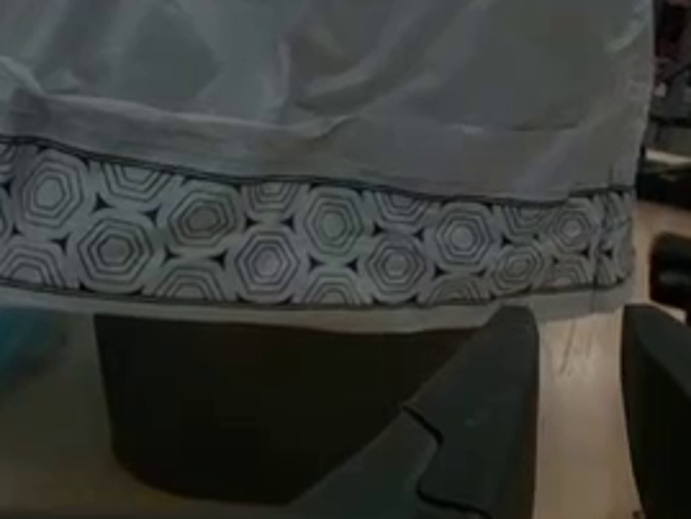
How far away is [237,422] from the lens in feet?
1.085

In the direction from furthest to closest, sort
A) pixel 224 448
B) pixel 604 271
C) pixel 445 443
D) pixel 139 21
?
1. pixel 224 448
2. pixel 604 271
3. pixel 139 21
4. pixel 445 443

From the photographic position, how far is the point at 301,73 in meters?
0.237

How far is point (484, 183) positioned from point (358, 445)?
133 mm

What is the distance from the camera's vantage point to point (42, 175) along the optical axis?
23.5cm

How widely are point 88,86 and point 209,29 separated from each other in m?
0.034

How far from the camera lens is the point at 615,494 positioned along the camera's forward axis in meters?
0.375

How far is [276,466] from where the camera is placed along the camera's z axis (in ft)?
1.132

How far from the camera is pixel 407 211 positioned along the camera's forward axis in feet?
0.851

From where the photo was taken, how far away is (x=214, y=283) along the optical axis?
0.796ft

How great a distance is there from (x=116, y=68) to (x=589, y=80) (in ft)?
0.456

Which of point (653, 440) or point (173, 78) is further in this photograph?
point (173, 78)

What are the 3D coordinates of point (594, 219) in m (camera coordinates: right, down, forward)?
(0.085, -0.013, 0.275)

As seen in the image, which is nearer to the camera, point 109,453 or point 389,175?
point 389,175

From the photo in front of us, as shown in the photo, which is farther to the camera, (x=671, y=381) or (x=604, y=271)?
(x=604, y=271)

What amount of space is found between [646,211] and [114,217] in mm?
581

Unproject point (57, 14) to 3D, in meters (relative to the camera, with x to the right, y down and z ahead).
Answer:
(-0.073, -0.064, 0.229)

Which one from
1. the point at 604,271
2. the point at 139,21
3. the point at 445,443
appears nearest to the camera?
the point at 445,443

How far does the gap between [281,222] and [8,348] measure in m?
0.191

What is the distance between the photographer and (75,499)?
1.153 ft

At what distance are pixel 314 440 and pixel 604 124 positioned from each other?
0.547 ft

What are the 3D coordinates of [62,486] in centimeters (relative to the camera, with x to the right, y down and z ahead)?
(-10.7, 8.8, 36.0)

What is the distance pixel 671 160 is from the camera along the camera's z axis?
2.632ft
